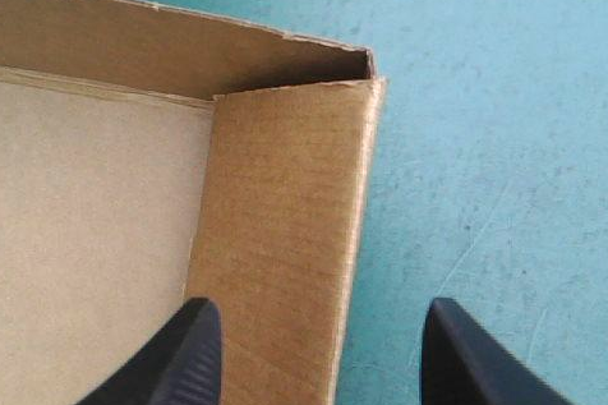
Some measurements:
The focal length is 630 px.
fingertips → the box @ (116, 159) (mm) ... 201
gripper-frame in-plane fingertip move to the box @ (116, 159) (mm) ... left: 93, down: 23
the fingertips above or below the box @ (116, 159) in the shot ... below
